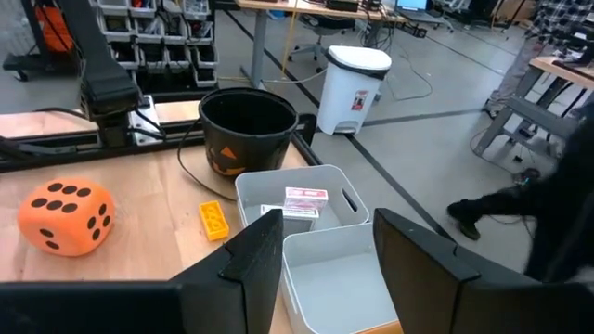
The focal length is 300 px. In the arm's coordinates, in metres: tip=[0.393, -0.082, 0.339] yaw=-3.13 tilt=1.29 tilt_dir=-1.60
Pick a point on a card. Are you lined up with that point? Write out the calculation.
Card: at (304, 200)
Going straight down, the gripper lands: below the image
Error right in the image ≈ 0.034 m
Error up in the image ≈ 0.265 m
Image right, in the arm's axes = (cos(yaw), sin(yaw)) = (cos(-3.13), sin(-3.13)) = (-1.000, -0.012)
Image up, in the arm's axes = (-sin(yaw), cos(yaw)) = (0.012, -1.000)
Move = error right × image right + error up × image up = 0.034 × (-1.000, -0.012) + 0.265 × (0.012, -1.000) = (-0.031, -0.265) m
New position = tip + move = (0.393, -0.082) + (-0.031, -0.265) = (0.362, -0.347) m
Distance to move = √((-0.031)² + (-0.265)²) = 0.267 m
Lined up (within 0.02 m)? 0.267 ≥ 0.02, so no
